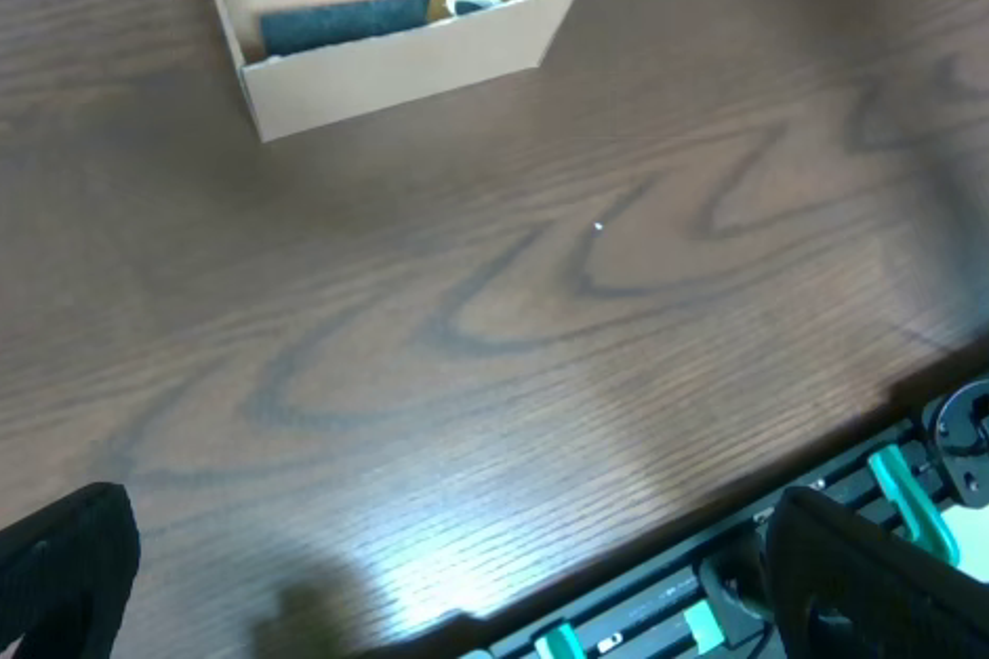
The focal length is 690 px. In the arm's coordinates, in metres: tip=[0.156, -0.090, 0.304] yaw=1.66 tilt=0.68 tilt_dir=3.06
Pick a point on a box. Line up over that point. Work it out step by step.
Box: at (329, 83)
Where the gripper would land: (367, 452)
Error right in the picture ≈ -0.030 m
Error up in the picture ≈ 0.200 m
Picture right, in the arm's axes = (cos(yaw), sin(yaw)) = (cos(1.66), sin(1.66)) = (-0.089, 0.996)
Picture up, in the arm's axes = (-sin(yaw), cos(yaw)) = (-0.996, -0.089)
Move = error right * picture right + error up * picture up = -0.030 * (-0.089, 0.996) + 0.200 * (-0.996, -0.089) = (-0.197, -0.048) m
Goal = tip + move = (0.156, -0.090) + (-0.197, -0.048) = (-0.041, -0.138) m
Distance to move = sqrt((-0.197)^2 + (-0.048)^2) = 0.203 m
Already lined up (within 0.02 m)? 0.203 >= 0.02, so no
